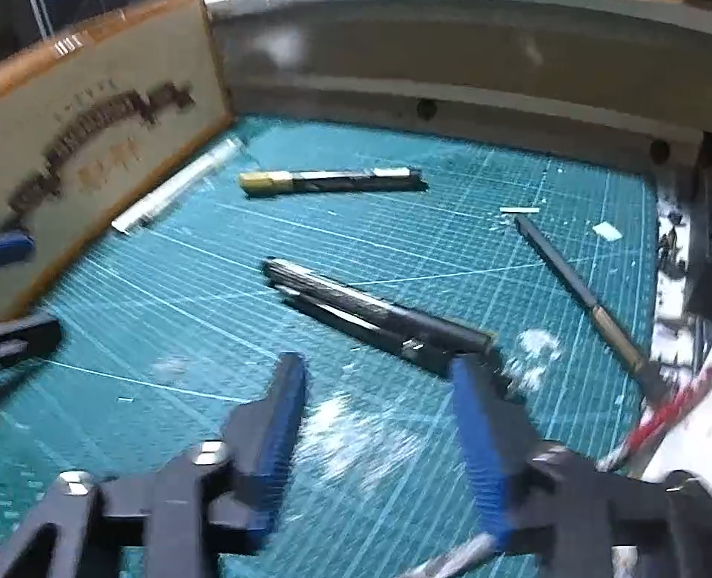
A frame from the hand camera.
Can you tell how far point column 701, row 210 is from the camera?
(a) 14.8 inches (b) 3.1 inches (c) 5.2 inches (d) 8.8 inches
d
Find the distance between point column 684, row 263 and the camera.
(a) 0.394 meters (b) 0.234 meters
b
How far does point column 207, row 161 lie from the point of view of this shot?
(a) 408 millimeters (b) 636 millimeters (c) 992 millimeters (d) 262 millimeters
a
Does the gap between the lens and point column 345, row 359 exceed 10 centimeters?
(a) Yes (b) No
a
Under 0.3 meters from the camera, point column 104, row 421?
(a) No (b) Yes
b
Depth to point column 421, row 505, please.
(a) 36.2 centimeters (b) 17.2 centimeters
b
